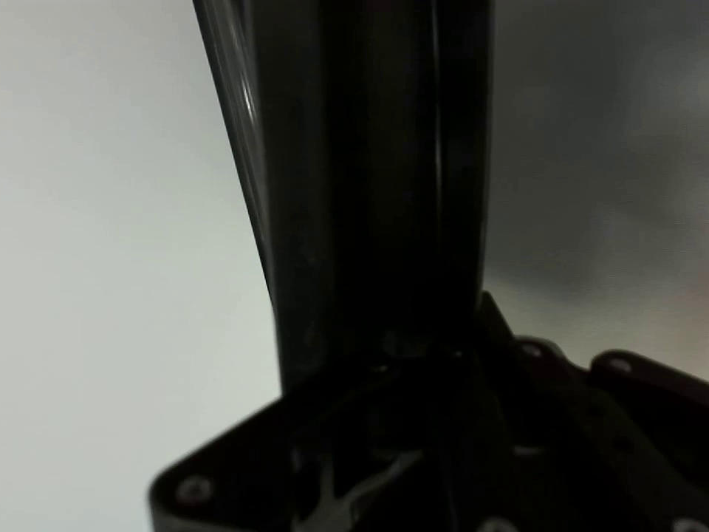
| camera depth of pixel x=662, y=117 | 10 inches |
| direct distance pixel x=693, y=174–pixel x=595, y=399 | 8 inches |
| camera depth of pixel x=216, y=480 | 3 inches |
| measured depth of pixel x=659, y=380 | 4 inches |
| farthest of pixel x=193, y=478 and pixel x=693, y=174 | pixel x=693, y=174 |
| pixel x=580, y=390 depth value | 4 inches |
